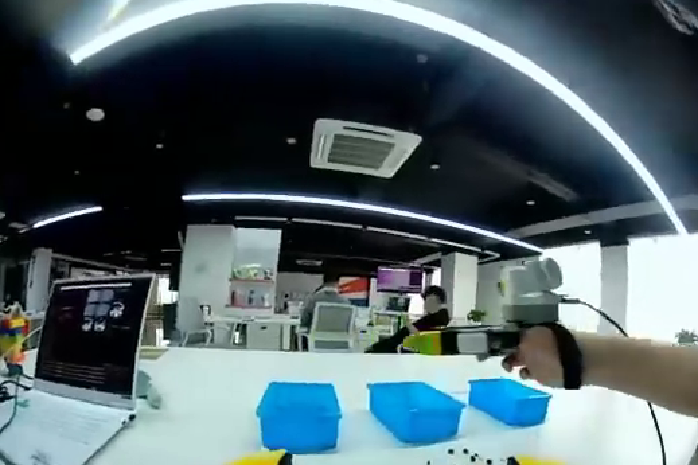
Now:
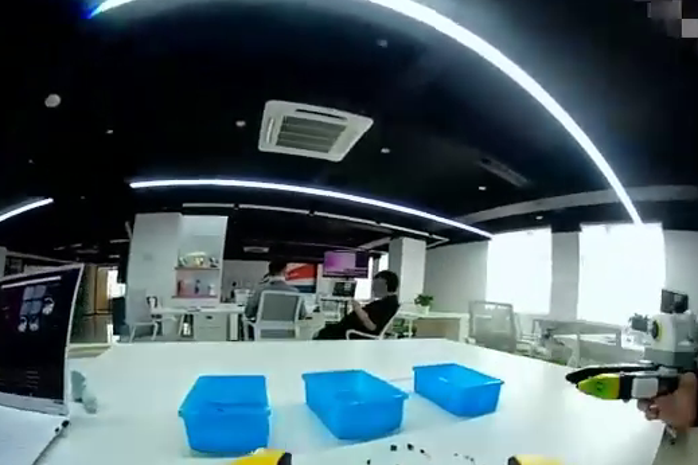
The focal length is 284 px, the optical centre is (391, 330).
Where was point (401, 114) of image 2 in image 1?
[448, 131]
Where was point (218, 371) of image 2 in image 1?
[287, 378]
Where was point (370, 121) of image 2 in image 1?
[418, 138]
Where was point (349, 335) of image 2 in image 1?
[400, 349]
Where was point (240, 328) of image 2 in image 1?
[293, 339]
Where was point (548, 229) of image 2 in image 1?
[597, 243]
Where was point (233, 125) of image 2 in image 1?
[284, 142]
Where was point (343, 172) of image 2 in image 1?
[394, 188]
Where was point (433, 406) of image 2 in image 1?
[487, 416]
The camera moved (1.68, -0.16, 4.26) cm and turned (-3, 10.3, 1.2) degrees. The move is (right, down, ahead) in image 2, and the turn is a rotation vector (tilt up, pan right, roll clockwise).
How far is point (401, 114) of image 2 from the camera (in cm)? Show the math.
In image 1: (448, 131)
Lens distortion: too large to triangulate
Depth ≈ 198.6 cm
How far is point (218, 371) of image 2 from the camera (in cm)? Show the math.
In image 1: (287, 378)
Lens distortion: too large to triangulate
Depth ≈ 60.1 cm
